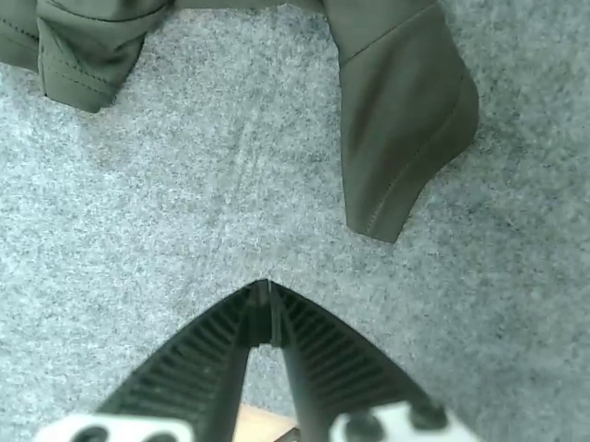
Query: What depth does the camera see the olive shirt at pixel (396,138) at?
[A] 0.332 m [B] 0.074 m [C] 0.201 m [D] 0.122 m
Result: [C]
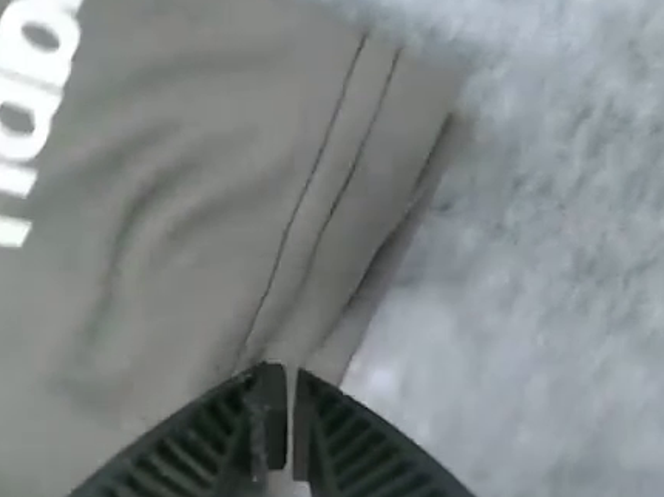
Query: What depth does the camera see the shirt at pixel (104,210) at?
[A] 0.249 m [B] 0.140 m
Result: [B]
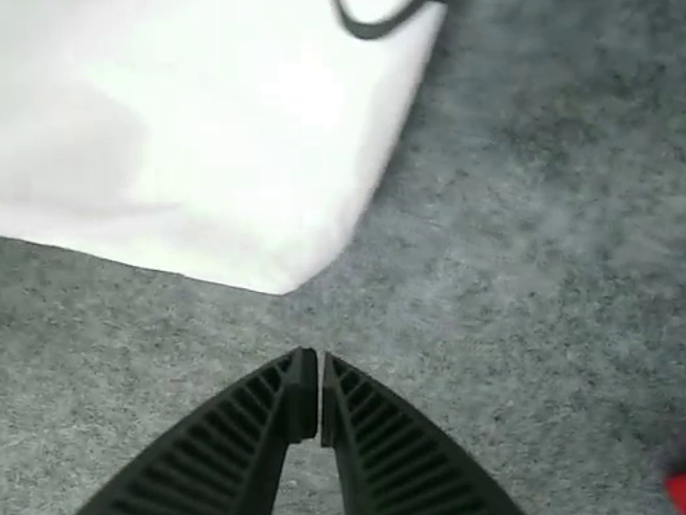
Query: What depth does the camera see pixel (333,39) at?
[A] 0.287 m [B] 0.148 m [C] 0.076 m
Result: [B]
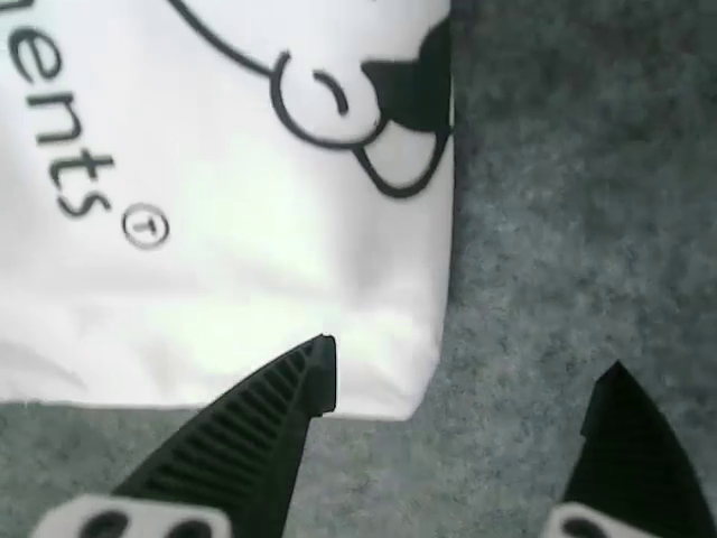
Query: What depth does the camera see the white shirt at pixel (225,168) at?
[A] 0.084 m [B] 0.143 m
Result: [B]
